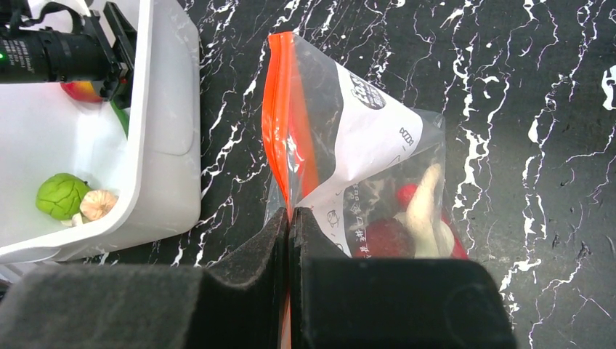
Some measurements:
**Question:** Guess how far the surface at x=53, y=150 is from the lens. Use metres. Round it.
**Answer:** That's 0.51 meters.

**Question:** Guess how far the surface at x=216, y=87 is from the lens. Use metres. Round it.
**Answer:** That's 0.50 meters.

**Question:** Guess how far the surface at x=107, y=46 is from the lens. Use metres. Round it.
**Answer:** That's 0.38 meters.

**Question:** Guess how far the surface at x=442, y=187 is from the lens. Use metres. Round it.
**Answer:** That's 0.33 meters.

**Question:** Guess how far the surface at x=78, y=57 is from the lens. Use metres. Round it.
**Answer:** That's 0.37 meters.

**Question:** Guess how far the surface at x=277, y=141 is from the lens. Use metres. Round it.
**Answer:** That's 0.13 meters.

